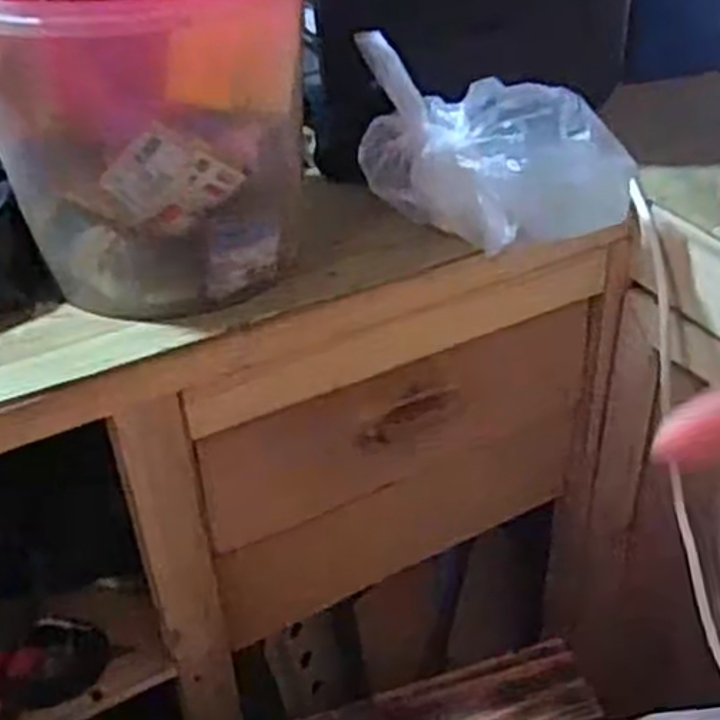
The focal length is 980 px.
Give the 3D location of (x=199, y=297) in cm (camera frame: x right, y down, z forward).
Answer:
(-12.2, -4.8, 76.1)

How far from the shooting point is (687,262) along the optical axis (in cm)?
85.7

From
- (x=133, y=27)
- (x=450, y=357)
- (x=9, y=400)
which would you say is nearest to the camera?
(x=133, y=27)

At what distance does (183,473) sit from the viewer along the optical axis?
0.786 m

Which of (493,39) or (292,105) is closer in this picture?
(292,105)

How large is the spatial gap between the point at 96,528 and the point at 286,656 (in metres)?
0.248

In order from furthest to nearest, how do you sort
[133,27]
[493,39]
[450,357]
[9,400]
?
[450,357] > [493,39] > [9,400] > [133,27]

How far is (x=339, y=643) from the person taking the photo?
44.07 inches

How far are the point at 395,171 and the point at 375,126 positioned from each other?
64mm

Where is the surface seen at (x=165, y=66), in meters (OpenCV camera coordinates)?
(-0.126, -0.191, 0.655)

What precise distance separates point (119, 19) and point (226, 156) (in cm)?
11.4

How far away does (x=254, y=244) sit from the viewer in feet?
2.460

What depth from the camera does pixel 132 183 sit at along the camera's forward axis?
68.1 cm

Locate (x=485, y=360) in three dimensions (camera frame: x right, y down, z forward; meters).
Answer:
(0.131, 0.000, 1.008)

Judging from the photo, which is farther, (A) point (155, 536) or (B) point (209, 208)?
(A) point (155, 536)

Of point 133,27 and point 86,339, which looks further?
point 86,339

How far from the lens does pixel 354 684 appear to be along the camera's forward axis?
112.3 centimetres

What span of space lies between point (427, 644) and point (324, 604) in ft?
0.582

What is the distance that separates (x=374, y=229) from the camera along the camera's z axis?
85.1 cm

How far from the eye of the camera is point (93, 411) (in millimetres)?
714

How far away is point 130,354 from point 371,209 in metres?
0.263

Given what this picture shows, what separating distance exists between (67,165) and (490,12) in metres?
0.385

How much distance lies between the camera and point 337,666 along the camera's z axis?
1.119 meters
